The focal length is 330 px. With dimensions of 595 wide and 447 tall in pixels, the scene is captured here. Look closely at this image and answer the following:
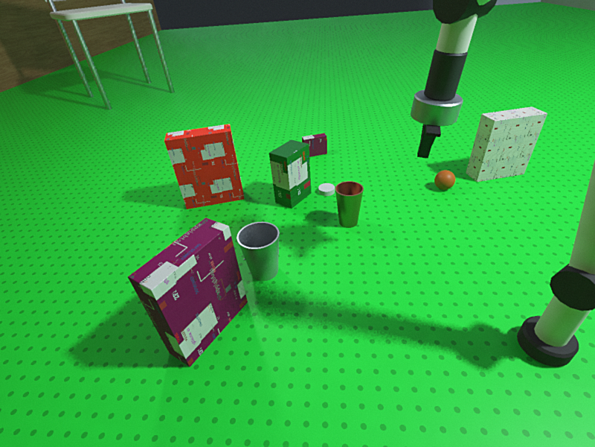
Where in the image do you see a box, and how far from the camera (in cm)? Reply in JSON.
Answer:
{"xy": [316, 144], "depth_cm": 119.7}

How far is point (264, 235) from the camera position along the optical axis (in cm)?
75.5

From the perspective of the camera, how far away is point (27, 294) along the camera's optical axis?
0.766m

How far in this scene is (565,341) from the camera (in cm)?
53.0

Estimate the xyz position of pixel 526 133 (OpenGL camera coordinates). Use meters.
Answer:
(0.645, 0.253, -0.936)

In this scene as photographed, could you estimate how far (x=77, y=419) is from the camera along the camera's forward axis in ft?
1.756

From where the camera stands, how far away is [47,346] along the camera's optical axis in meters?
0.649

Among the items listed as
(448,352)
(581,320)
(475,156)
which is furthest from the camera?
(475,156)

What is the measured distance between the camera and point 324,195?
1005 mm

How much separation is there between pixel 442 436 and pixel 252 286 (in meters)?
0.437

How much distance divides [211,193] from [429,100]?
65.2 cm

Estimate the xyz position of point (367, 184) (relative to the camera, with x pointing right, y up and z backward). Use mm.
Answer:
(219, 123, -1042)

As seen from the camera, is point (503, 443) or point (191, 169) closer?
point (503, 443)

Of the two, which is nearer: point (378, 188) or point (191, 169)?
point (191, 169)

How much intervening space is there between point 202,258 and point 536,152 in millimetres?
1171

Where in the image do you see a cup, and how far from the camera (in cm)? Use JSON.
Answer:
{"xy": [349, 203], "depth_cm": 81.8}

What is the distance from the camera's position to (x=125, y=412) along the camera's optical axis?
0.539m

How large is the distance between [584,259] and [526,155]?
656 millimetres

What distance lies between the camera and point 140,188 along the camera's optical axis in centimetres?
112.2
